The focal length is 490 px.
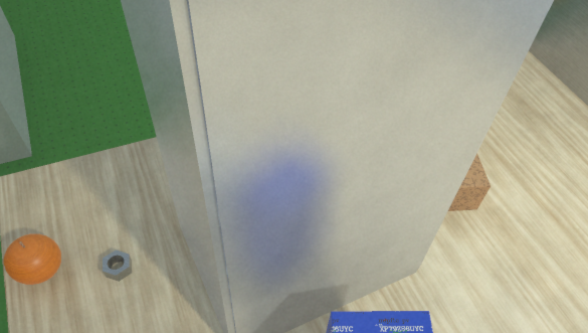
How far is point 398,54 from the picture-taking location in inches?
12.34

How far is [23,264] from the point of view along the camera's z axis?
1.913ft

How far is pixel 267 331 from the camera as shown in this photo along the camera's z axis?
56.4 centimetres

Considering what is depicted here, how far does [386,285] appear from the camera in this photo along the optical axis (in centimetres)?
63.5

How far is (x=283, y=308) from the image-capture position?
21.04 inches

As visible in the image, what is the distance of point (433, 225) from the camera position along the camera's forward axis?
1.824 ft

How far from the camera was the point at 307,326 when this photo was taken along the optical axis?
0.599 m

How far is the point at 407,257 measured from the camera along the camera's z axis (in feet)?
1.944

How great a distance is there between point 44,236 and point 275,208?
37.7 cm

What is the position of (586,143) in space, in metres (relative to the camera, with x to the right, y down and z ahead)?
(0.495, -0.039, 0.821)

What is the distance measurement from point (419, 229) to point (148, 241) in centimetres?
35.9

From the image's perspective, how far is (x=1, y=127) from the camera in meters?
1.613

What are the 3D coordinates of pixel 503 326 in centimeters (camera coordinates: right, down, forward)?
(26.5, 20.2, 60.7)

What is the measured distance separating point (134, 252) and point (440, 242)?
1.375 ft

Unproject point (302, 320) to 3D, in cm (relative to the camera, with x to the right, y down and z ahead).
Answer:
(1.0, 18.6, 58.8)
